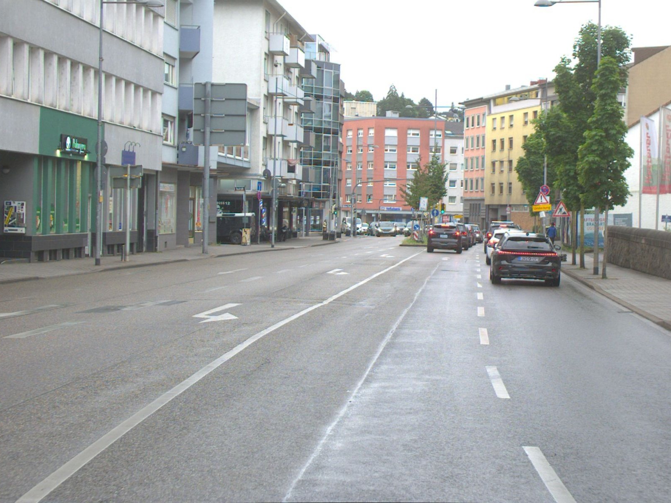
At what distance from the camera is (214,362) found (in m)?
15.8

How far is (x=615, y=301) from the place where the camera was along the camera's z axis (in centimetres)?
3226

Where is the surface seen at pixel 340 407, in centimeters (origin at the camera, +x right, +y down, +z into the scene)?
(5, 137, 1263)

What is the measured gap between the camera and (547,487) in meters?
8.98

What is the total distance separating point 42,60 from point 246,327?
2802 cm

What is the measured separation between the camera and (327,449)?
403 inches

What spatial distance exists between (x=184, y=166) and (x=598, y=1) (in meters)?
26.7

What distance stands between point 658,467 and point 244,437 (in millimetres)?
2988

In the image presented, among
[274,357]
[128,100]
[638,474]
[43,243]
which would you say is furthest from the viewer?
[128,100]

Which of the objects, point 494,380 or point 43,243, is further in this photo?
point 43,243

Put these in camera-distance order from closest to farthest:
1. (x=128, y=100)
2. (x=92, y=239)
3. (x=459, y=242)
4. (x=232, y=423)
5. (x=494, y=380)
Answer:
1. (x=232, y=423)
2. (x=494, y=380)
3. (x=92, y=239)
4. (x=128, y=100)
5. (x=459, y=242)

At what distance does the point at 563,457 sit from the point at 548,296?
23.4 meters

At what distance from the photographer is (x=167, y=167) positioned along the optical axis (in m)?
63.1

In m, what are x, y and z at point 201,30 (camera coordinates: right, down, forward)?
(-6.41, -10.50, 68.69)

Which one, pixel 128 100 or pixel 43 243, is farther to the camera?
pixel 128 100

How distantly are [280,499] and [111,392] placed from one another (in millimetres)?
4749

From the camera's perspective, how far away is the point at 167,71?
62583mm

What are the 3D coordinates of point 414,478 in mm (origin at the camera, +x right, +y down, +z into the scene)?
(503, 1441, 9174)

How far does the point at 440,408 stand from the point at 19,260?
33472 millimetres

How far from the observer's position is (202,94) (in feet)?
226

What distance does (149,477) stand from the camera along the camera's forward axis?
8826 mm

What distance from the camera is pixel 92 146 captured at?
5065cm
